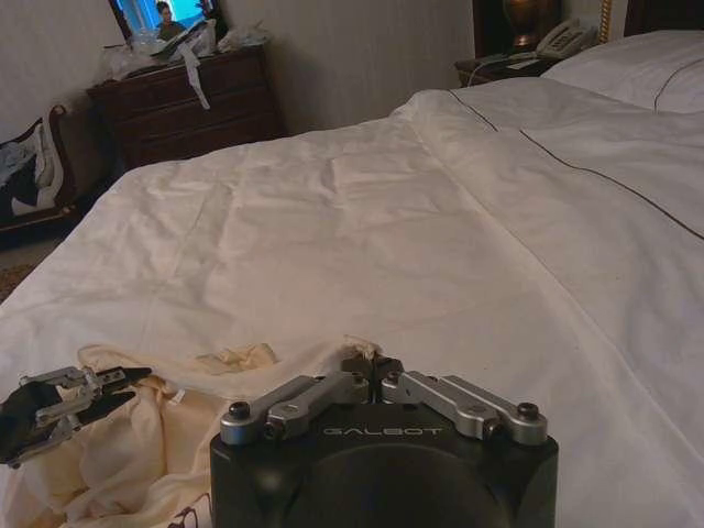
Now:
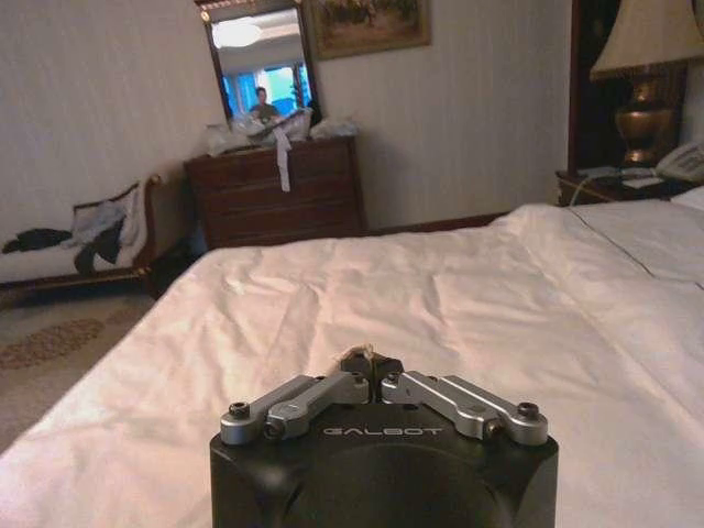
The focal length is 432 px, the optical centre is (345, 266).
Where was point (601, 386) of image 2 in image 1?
[440, 211]
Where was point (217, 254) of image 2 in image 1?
[135, 172]
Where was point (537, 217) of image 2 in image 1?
[422, 100]
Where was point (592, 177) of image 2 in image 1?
[483, 64]
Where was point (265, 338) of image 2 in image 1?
[185, 225]
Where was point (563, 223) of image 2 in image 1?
[440, 102]
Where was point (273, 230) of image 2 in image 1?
[196, 153]
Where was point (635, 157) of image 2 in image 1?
[522, 42]
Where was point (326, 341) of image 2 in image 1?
[237, 219]
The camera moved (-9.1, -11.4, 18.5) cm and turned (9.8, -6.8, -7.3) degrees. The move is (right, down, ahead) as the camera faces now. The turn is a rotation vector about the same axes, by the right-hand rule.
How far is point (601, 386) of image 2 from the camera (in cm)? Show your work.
Same point in image 1: (440, 211)
Lens distortion: small
Corrected for the turn = (440, 211) rotated by (-9.8, 6.8, 7.3) degrees = (497, 301)
Disparity in x = 497 - 601 = -104 px
Pixels from centre = 497 - 345 = 152 px
Depth = (focal length * move right - pixels from centre * move ahead) / disparity = (432 * (-9.1) - 152 * 18.5) / (-104) = (-3931.2 - 2812) / (-104) = -6743.2 / (-104) = 64.8 cm
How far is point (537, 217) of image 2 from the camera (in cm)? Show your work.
Same point in image 1: (422, 100)
Lens distortion: small
Corrected for the turn = (422, 100) rotated by (-9.8, 6.8, 7.3) degrees = (487, 190)
Disparity in x = 487 - 537 = -50 px
Pixels from centre = 487 - 345 = 142 px
Depth = (focal length * move right - pixels from centre * move ahead) / disparity = (432 * (-9.1) - 142 * 18.5) / (-50) = (-3931.2 - 2627) / (-50) = -6558.2 / (-50) = 131.2 cm
